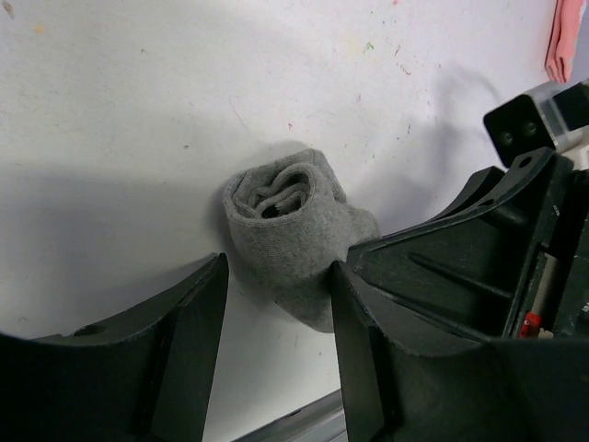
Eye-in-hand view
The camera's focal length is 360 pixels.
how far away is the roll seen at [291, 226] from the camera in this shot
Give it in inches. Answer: 5.2 in
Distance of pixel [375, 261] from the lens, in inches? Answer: 6.4 in
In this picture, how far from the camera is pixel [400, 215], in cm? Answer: 26.0 cm
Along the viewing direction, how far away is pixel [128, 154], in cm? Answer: 12.1 cm
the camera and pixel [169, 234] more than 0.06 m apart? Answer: yep
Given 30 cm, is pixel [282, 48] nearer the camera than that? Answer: yep
